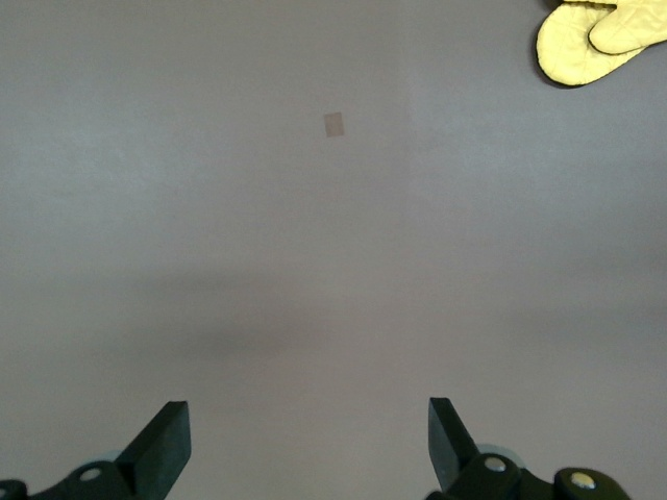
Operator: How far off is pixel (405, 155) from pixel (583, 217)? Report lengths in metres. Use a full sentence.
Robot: The 3D distance between pixel (583, 217) and pixel (405, 155) comes to 0.249 metres.
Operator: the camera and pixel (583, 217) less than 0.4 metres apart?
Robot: no
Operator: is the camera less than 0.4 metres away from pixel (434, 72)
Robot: no
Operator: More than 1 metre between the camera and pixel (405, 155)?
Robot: no
